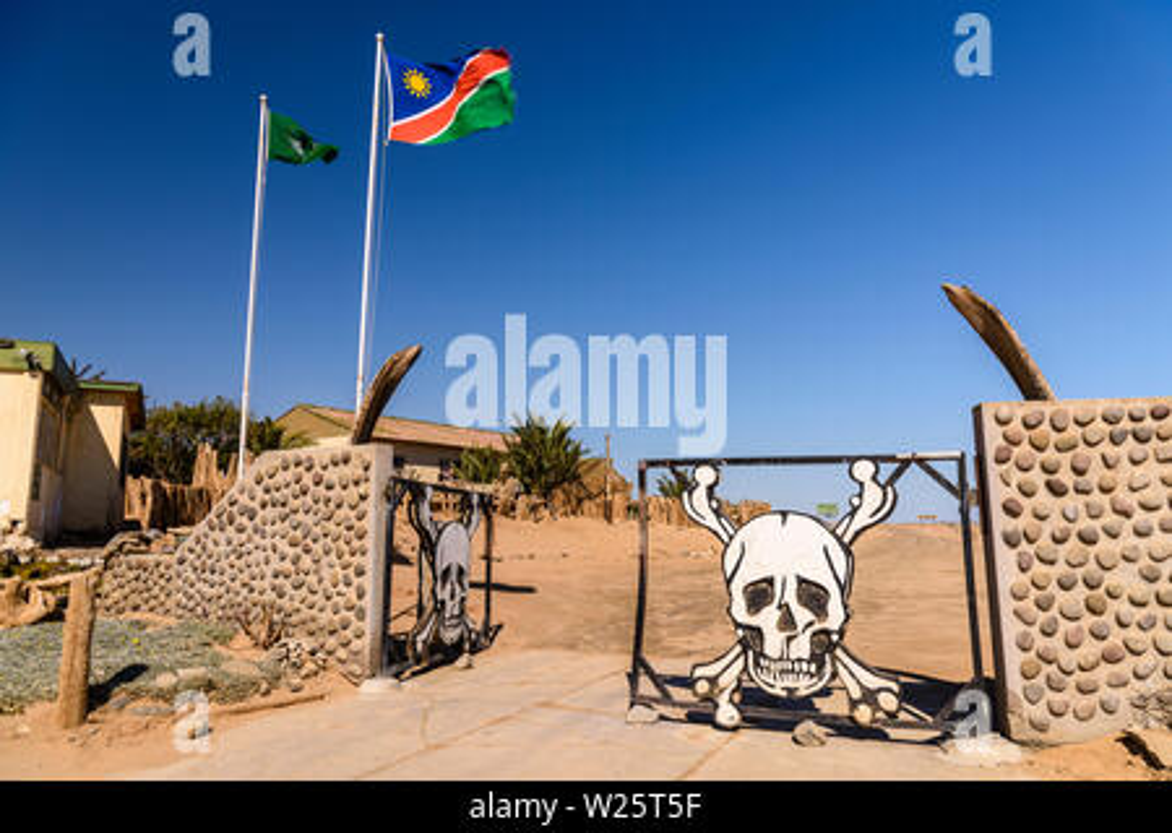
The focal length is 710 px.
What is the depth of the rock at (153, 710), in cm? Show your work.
Opposite edges: (130, 709), (172, 710)
Real size ≈ 35.8 cm
Apparent size = √((172 − 130)² + (710 − 709)²) = 42 px
Depth = focal length × real size / apparent size = 710 × 35.8 / 42 = 605.2 cm
